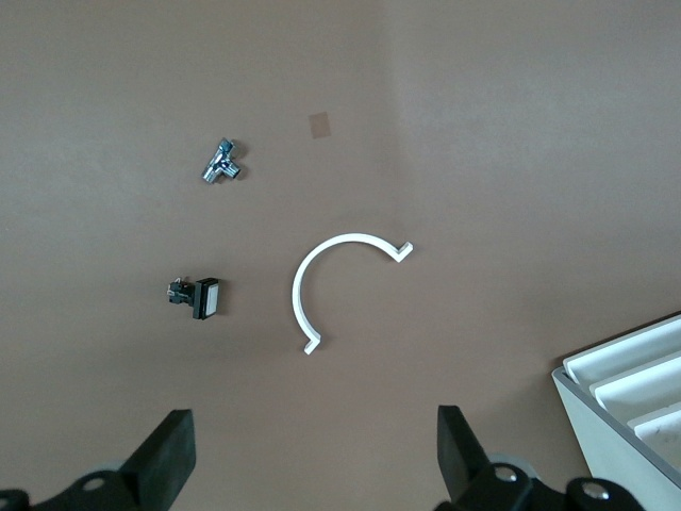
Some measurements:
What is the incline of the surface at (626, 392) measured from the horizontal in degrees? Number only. 10
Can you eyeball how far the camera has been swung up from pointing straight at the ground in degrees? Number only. 8
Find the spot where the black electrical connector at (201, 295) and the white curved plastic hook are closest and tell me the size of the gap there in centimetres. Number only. 9.8
